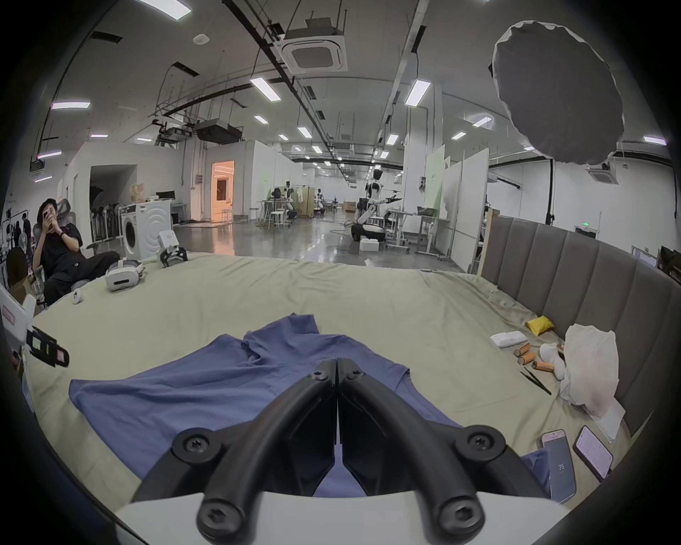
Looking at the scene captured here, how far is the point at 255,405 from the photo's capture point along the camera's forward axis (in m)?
0.25

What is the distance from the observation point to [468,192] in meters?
2.45

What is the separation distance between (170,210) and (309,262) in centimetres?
247.5

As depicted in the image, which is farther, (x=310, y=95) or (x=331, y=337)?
(x=310, y=95)

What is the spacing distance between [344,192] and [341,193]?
11.3cm

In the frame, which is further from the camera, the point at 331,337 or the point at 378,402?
the point at 331,337

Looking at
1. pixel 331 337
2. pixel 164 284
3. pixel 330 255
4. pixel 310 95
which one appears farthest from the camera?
pixel 310 95

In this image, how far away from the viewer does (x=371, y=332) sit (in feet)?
1.55

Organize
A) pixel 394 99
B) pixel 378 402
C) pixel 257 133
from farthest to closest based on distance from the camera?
pixel 257 133, pixel 394 99, pixel 378 402

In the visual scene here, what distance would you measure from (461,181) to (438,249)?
1.49 m

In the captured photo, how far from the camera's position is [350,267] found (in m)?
0.95

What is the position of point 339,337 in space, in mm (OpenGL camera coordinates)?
(-3, -141, -424)

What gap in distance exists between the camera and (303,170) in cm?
654.6

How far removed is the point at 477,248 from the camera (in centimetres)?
224.1

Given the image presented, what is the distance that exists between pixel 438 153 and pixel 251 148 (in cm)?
576.0

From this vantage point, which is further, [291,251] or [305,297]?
[291,251]

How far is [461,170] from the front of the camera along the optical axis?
267.0 cm

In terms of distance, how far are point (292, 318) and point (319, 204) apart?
6.62m

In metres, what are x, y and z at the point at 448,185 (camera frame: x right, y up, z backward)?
(2.061, 1.680, -3.268)

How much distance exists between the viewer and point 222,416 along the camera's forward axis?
0.22 m

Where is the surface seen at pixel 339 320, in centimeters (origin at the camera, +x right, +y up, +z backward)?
(-0.4, -12.5, -51.8)

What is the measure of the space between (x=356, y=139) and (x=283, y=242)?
541.5cm

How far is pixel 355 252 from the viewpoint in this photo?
11.126 ft
